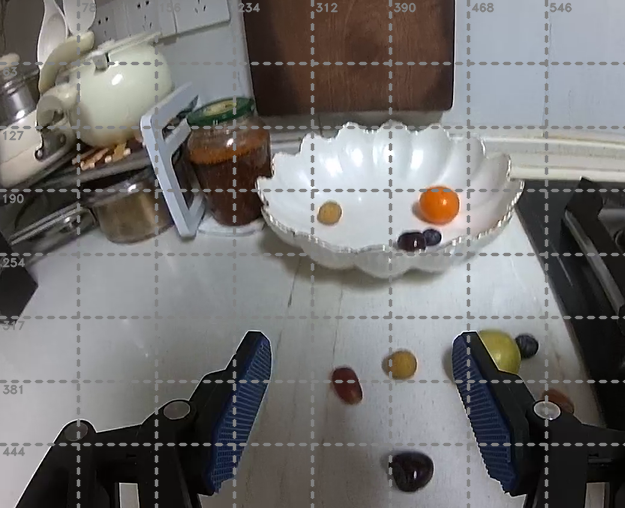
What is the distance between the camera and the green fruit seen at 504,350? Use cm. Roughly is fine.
22 centimetres
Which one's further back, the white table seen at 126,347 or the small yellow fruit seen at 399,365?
The white table
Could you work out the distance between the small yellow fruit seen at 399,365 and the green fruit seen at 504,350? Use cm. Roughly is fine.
8 centimetres
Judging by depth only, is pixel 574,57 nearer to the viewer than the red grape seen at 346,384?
No
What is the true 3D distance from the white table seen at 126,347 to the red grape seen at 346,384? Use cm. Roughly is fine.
23 centimetres
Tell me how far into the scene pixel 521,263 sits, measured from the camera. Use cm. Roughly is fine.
34 centimetres
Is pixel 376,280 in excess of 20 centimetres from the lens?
Yes
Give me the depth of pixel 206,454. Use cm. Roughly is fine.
7 centimetres
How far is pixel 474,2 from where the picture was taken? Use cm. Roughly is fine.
36 centimetres
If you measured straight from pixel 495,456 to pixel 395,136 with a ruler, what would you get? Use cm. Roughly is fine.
47 centimetres
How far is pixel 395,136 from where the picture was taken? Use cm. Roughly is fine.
48 centimetres
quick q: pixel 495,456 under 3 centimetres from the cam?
No
